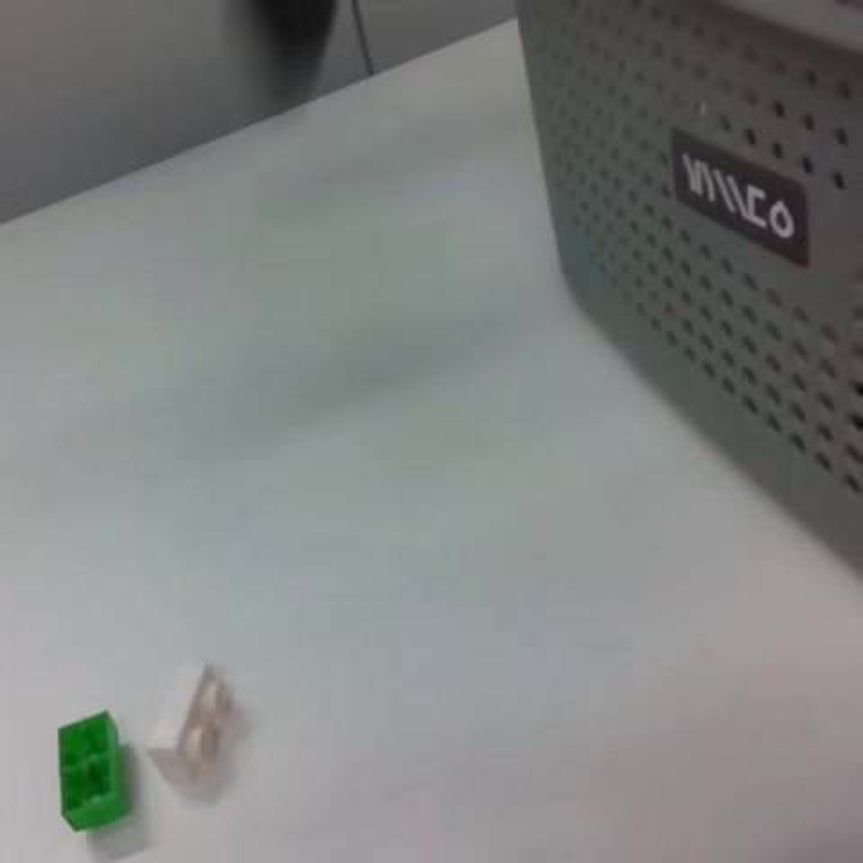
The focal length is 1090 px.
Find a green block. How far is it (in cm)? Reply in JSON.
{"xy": [94, 790], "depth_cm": 31.3}
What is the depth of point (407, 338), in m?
0.465
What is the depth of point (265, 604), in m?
0.366
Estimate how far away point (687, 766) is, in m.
0.281
